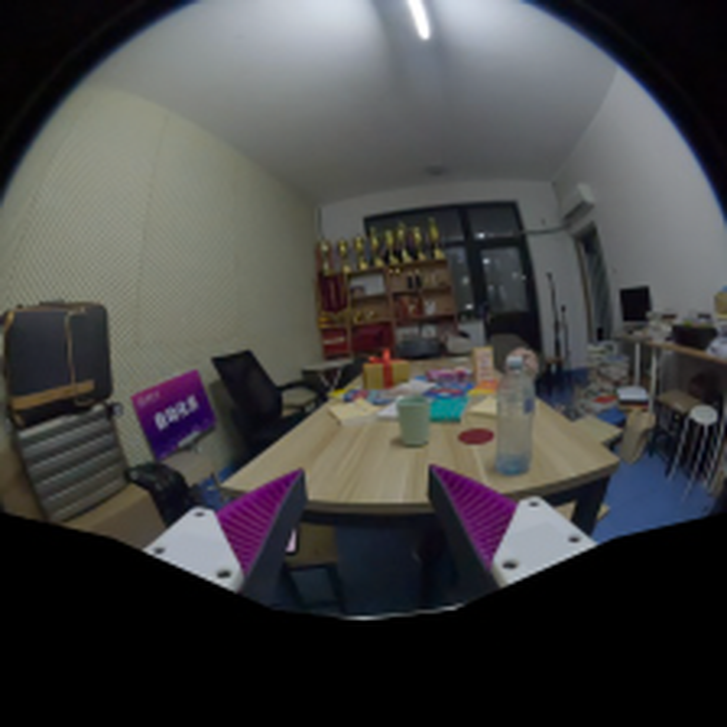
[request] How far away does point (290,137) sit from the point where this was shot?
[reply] 6.8ft
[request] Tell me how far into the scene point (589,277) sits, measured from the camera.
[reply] 10.3ft
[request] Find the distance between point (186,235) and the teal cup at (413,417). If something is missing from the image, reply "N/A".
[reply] 6.6ft
